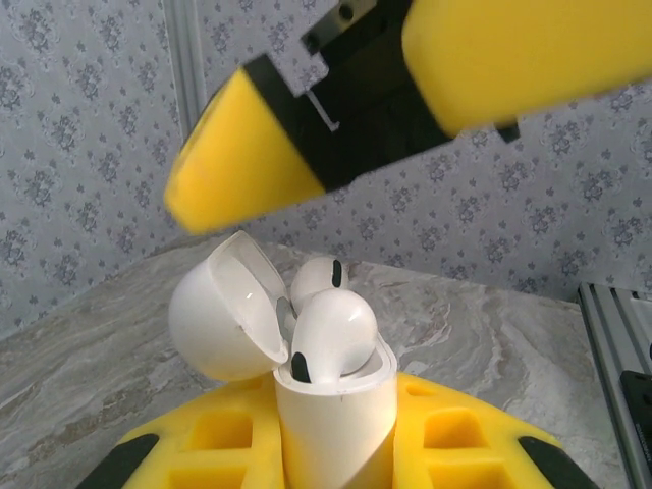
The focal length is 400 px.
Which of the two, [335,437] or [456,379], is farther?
[456,379]

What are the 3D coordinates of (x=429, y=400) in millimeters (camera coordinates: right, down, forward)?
(18, 28, 73)

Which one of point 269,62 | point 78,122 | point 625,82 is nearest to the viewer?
point 625,82

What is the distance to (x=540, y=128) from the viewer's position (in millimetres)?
587

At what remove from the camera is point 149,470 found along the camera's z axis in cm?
5.4

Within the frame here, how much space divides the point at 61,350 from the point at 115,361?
7.7 cm

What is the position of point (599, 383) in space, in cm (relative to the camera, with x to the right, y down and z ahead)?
(30.8, 15.9, 45.4)

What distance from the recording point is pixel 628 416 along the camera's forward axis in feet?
1.351

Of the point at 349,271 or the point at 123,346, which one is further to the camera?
the point at 349,271

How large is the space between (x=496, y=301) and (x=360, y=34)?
0.538 m

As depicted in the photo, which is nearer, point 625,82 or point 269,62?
point 625,82

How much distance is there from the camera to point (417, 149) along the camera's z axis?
0.151 metres

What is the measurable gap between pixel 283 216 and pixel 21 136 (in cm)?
44.1

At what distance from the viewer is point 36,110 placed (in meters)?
0.528

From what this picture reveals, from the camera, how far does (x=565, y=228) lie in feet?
2.062

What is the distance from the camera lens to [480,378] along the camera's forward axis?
1.507 feet

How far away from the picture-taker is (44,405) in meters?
0.417

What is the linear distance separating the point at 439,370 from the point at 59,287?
1.836 ft

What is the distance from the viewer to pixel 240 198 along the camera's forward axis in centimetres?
13.8

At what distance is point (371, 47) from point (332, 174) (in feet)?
0.168

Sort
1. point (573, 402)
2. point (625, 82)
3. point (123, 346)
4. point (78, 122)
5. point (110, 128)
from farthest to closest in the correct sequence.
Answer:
point (110, 128) → point (78, 122) → point (123, 346) → point (573, 402) → point (625, 82)

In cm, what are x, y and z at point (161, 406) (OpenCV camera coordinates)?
(-17.9, 17.1, 41.8)

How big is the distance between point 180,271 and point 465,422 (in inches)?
26.00
